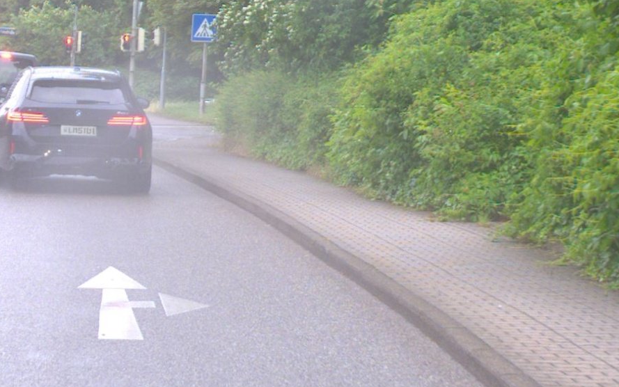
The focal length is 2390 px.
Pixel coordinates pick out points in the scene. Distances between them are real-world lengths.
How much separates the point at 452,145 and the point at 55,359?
12.3 metres

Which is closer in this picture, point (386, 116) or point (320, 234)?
point (320, 234)

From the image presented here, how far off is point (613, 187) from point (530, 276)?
1082mm

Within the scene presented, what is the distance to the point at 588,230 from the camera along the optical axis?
19163mm

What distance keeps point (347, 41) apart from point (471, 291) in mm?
23139

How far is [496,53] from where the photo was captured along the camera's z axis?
1014 inches

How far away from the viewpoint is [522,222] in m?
20.3

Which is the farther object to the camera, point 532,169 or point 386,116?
point 386,116

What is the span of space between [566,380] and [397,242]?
28.8 ft

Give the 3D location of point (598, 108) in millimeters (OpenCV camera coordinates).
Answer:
(2150, -627, 17735)

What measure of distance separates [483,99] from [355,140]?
583cm

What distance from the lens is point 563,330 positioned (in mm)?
13184

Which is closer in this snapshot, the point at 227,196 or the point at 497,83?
the point at 497,83

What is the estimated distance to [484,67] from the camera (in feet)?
82.8

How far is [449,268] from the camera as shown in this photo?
17.2 meters

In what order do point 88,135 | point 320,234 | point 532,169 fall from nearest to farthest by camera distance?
1. point 320,234
2. point 532,169
3. point 88,135

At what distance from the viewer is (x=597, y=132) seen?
705 inches

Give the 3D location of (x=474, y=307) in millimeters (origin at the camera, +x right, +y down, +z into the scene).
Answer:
(992, 678, 14339)

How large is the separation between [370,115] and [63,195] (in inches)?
198

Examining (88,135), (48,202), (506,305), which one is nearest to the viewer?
(506,305)

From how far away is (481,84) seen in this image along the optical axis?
25287 millimetres

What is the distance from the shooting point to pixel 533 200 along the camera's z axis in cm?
2351

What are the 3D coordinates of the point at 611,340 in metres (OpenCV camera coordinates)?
(1.62, 0.78, 12.79)
